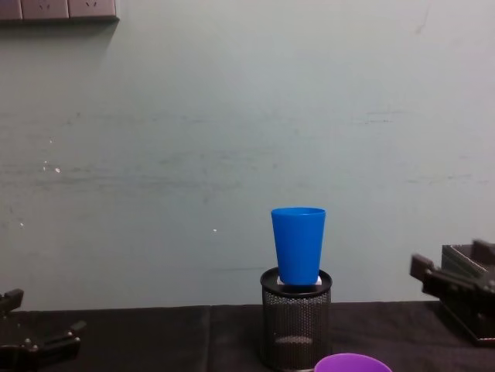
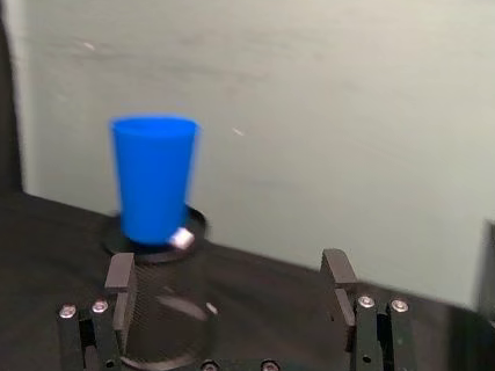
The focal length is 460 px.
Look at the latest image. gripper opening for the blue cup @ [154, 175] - 4.9 centimeters.
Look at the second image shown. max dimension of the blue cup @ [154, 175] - 9.4 centimeters.
